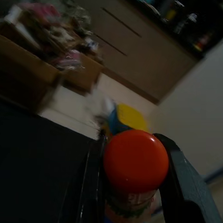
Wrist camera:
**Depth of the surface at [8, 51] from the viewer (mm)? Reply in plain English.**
From the lens, the surface at [8, 51] is about 916 mm away.

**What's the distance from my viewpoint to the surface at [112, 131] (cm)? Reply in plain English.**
The distance between the lens and the surface at [112, 131] is 117.5 cm.

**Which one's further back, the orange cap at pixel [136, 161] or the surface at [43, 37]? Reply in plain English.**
Comparing the orange cap at pixel [136, 161] with the surface at [43, 37], the object at greater depth is the surface at [43, 37].

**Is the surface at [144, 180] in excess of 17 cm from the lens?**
no

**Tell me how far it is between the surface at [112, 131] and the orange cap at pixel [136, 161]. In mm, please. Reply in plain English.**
From the surface at [112, 131] to the orange cap at pixel [136, 161] it is 1106 mm.

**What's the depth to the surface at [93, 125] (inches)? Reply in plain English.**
The camera is separated from the surface at [93, 125] by 53.3 in.

